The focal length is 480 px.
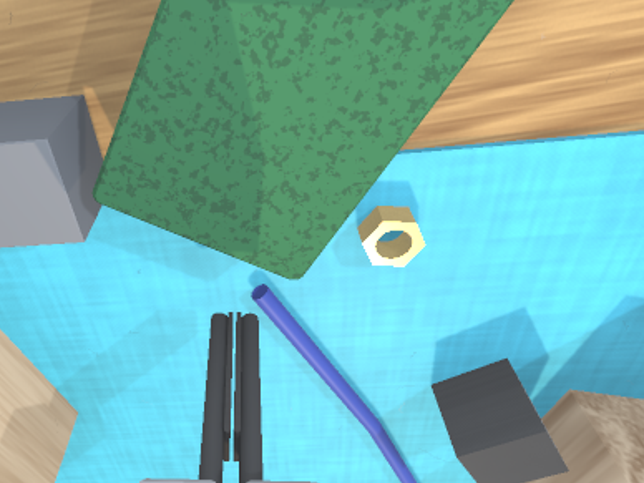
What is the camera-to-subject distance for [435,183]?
14.3cm

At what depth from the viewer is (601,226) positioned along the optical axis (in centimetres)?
16.0

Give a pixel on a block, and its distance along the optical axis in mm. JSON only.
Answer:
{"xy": [497, 427], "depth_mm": 178}

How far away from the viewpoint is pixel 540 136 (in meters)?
0.141

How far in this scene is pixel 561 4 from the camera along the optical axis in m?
0.120

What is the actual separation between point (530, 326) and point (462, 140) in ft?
0.268

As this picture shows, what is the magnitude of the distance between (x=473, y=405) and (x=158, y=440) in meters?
0.135

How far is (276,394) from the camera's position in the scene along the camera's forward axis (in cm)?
19.6

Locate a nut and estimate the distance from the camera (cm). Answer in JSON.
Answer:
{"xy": [395, 246], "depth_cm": 15.1}

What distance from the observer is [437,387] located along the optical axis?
0.198 m

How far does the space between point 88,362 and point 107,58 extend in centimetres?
11.8

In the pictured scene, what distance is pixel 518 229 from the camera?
15.7 cm

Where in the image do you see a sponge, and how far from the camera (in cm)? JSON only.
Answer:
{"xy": [309, 35], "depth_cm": 8.8}

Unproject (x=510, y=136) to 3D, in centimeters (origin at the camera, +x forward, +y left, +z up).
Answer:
(14.0, -5.0, 2.9)

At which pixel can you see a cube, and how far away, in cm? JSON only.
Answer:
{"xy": [22, 171], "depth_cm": 9.5}

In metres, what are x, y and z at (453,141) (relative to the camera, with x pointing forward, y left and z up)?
(0.139, -0.035, 0.027)

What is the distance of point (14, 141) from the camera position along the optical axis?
0.091 meters
